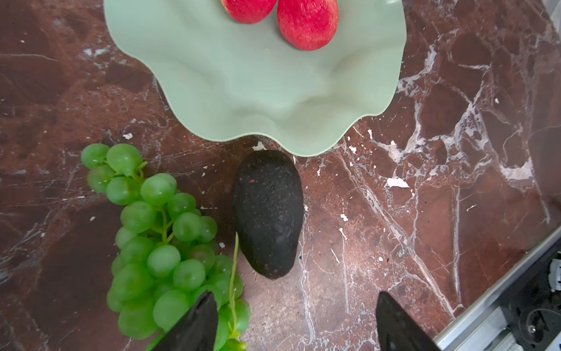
The distance from the camera to the dark avocado at <269, 212> is 16 centimeters.
From the lens, the surface at <196, 334> is about 8 centimeters away.
Between the surface at <424, 68> and the surface at <98, 234>, the object deeper in the scene is the surface at <424, 68>.
Relative to the surface at <36, 265>, the surface at <229, 42> is further back by 4 centimeters.
